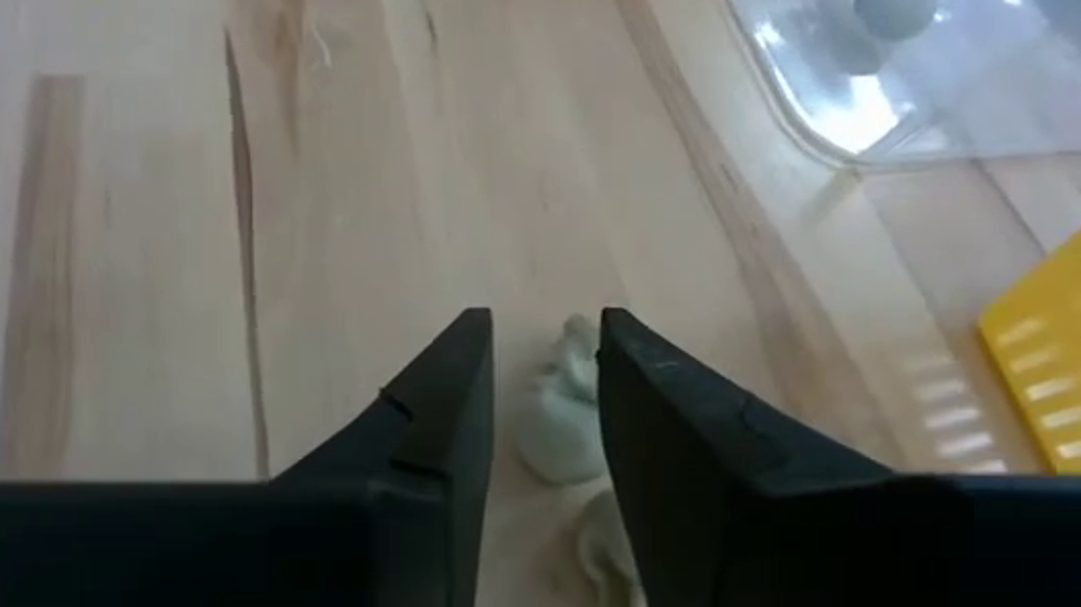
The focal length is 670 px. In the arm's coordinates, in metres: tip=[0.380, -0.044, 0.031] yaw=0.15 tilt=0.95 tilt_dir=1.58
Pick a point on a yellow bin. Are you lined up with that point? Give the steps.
Yellow bin: at (1069, 322)
Going straight down, the gripper lands at: (526, 396)
Offset right in the image ≈ 0.127 m
Offset up in the image ≈ 0.022 m
Image right, in the arm's axes = (cos(yaw), sin(yaw)) = (cos(0.15), sin(0.15)) = (0.989, 0.149)
Image up, in the arm's axes = (-sin(yaw), cos(yaw)) = (-0.149, 0.989)
Move = offset right * image right + offset up * image up = 0.127 * (0.989, 0.149) + 0.022 * (-0.149, 0.989) = (0.122, 0.041) m
Target = tip + move = (0.380, -0.044) + (0.122, 0.041) = (0.502, -0.003) m
Distance to move = sqrt(0.122^2 + 0.041^2) = 0.129 m
Lined up (within 0.02 m)? 0.129 >= 0.02, so no
